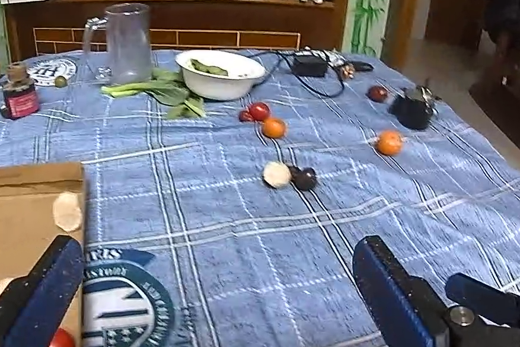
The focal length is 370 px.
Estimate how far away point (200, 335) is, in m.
0.248
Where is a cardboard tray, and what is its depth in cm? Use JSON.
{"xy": [0, 207], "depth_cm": 35.1}
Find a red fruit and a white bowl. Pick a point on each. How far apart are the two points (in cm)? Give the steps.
Red fruit: pixel (257, 110), depth ≈ 53.8 cm
White bowl: pixel (221, 89), depth ≈ 57.4 cm
Offset in the image plane ≈ 6.4 cm
Depth offset = 57.4 - 53.8 = 3.6 cm
Distance = sqrt(offset in the image plane^2 + depth offset^2) = sqrt(6.4^2 + 3.6^2) = 7.3 cm
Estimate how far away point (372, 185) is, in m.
0.411
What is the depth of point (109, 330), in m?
0.246
